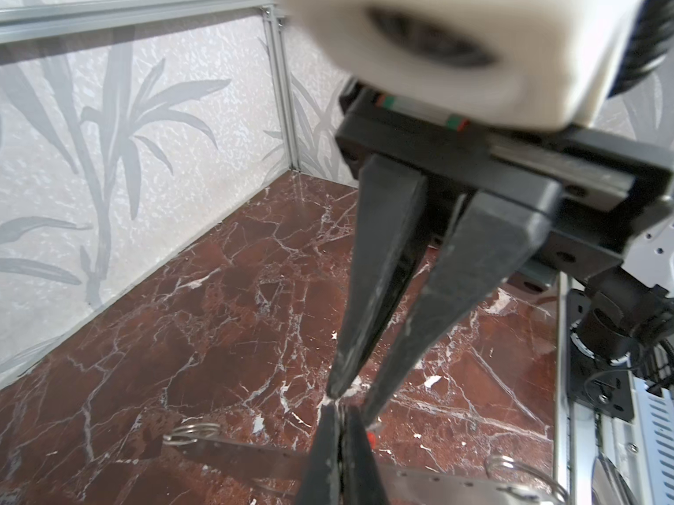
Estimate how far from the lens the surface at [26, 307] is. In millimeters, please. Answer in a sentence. The depth of the surface at [26, 307] is 481 millimeters.
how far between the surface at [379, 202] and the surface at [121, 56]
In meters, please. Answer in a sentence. The surface at [379, 202] and the surface at [121, 56] are 0.623 meters apart.
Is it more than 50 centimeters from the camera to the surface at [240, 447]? No
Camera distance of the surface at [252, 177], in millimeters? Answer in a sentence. The distance from the camera to the surface at [252, 177] is 829 millimeters.
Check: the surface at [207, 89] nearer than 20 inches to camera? No
